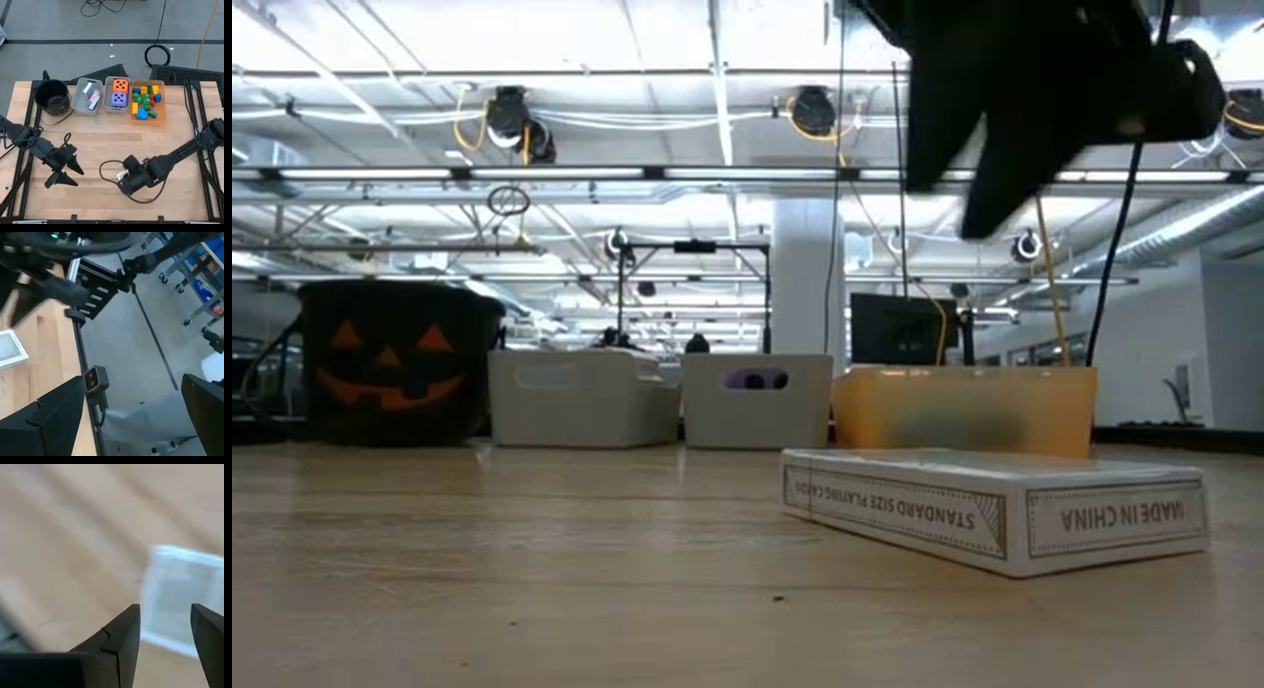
(1) Is the spot at 98,478 out past 37cm from the camera? Return a boolean.
Solution: false
(2) camera to the spot at 36,496 distance pls
In centimetres, please. Answer in a sentence.
Solution: The spot at 36,496 sits about 27.4cm away.
(3) I need to know if the deck at 185,591 is closer than 30cm to the camera. Return a boolean.
Solution: true
